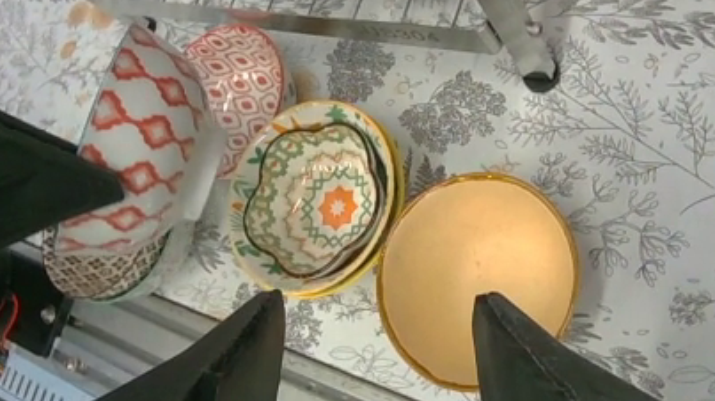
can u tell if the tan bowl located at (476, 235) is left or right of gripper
right
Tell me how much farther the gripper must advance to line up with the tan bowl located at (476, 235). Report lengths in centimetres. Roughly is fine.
16 centimetres
